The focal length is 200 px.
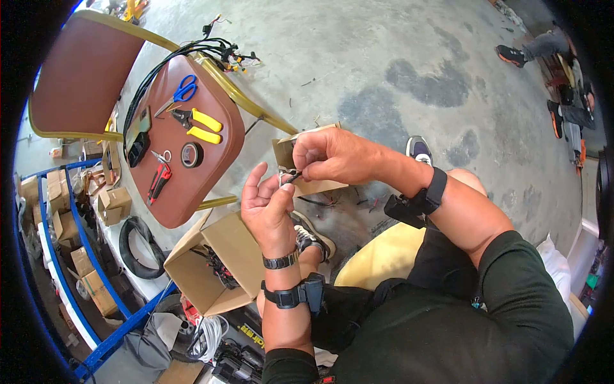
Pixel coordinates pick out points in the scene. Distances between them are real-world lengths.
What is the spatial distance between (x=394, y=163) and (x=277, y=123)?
40.5 cm

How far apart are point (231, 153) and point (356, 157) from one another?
257mm

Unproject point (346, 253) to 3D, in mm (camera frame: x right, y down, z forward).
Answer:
(149, 253, 817)

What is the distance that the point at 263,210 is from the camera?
27.5 cm

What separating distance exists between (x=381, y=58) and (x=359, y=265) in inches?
30.57

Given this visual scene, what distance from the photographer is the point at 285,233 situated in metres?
0.283

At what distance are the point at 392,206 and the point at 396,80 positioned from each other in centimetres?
62.6

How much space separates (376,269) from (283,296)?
0.997 feet

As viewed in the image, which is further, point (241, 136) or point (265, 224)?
point (241, 136)

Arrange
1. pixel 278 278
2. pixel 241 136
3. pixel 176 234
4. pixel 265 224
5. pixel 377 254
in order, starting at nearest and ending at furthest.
1. pixel 265 224
2. pixel 278 278
3. pixel 241 136
4. pixel 377 254
5. pixel 176 234

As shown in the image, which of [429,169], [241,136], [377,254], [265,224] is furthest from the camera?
[377,254]

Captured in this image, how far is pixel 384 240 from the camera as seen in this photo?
1.701ft

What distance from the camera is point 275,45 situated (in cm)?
67.0

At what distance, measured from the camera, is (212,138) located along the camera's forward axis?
0.327 meters

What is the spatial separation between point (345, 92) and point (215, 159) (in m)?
0.571

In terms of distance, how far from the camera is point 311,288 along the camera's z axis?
0.995 ft

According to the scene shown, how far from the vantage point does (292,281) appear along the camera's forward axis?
303mm

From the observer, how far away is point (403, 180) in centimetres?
23.0

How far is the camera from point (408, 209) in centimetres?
26.5

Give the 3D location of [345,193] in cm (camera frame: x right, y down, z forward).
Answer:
(13.1, -0.7, 77.0)

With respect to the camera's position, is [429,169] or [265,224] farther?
[265,224]

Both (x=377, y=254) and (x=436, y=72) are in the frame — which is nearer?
(x=377, y=254)

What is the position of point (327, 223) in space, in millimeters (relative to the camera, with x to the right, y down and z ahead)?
(65, 116, 805)
